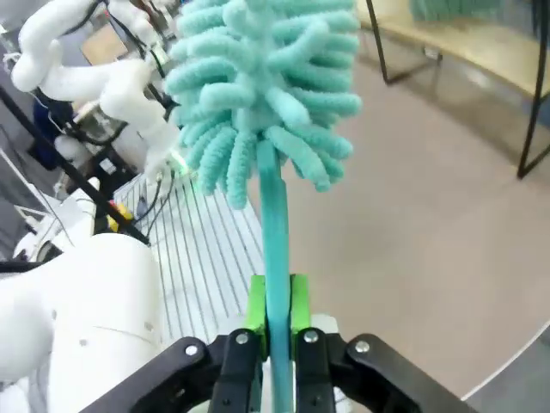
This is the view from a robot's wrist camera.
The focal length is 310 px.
Does the camera see the teal fluffy duster at column 257, row 86 at a greater distance than the spot at pixel column 300, row 252? Return a boolean. False
Does the camera see the spot at pixel column 176, row 241 at a greater distance than the spot at pixel column 117, row 194? Return a boolean. False
Does the camera see the spot at pixel column 226, row 77 at a greater distance than the spot at pixel column 235, row 292? Return a boolean. False
